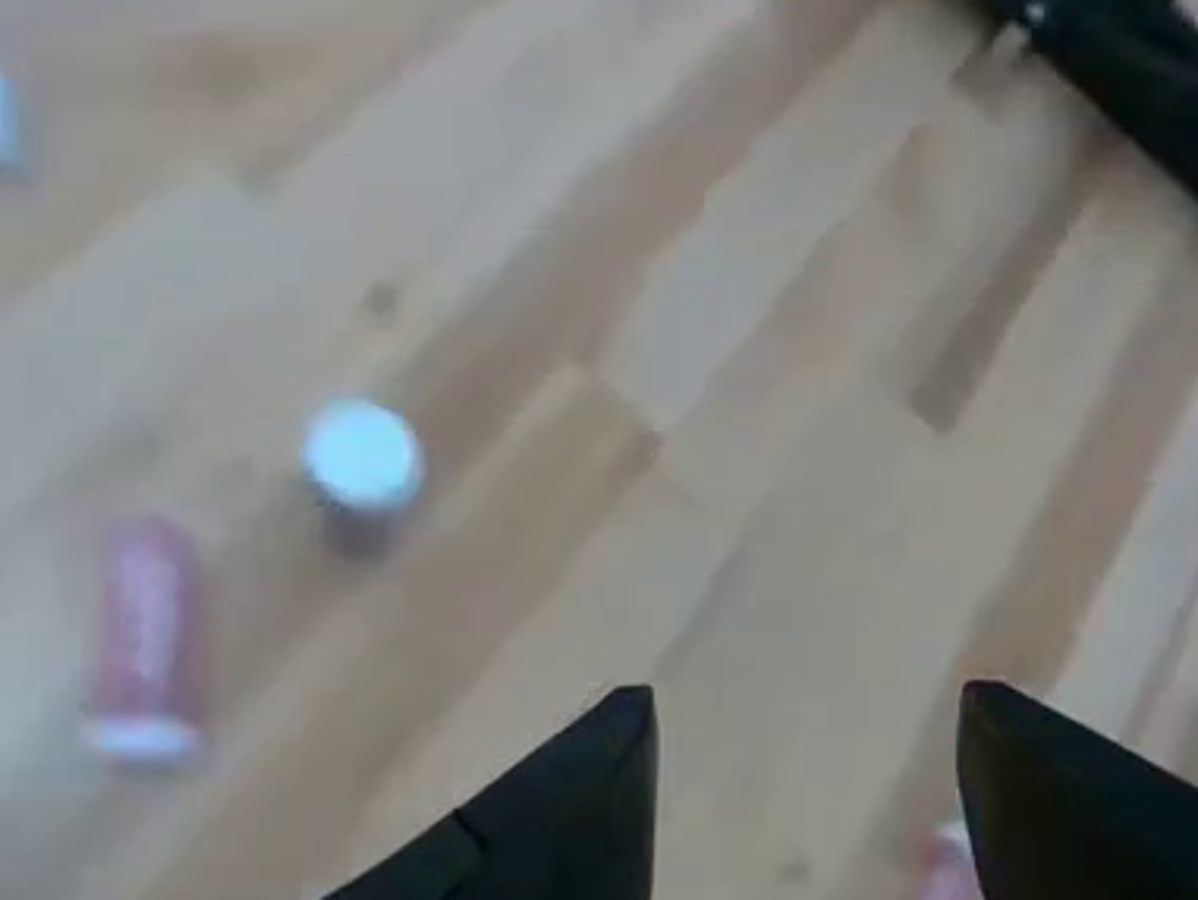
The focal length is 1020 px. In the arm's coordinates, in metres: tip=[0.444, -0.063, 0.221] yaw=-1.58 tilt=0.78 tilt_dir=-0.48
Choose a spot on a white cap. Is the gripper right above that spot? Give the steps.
White cap: at (366, 461)
Going straight down, the gripper lands at: (445, 838)
Gap right in the picture ≈ -0.038 m
Gap up in the picture ≈ 0.089 m
Picture right, in the arm's axes = (cos(yaw), sin(yaw)) = (cos(-1.58), sin(-1.58)) = (-0.009, -1.000)
Picture up, in the arm's axes = (-sin(yaw), cos(yaw)) = (1.000, -0.009)
Move = gap right · picture right + gap up · picture up = -0.038 · (-0.009, -1.000) + 0.089 · (1.000, -0.009) = (0.089, 0.037) m
Target = tip + move = (0.444, -0.063) + (0.089, 0.037) = (0.533, -0.026) m
Length of the move = √(0.089² + 0.037²) = 0.096 m
Lined up (within 0.02 m)? 0.096 ≥ 0.02, so no
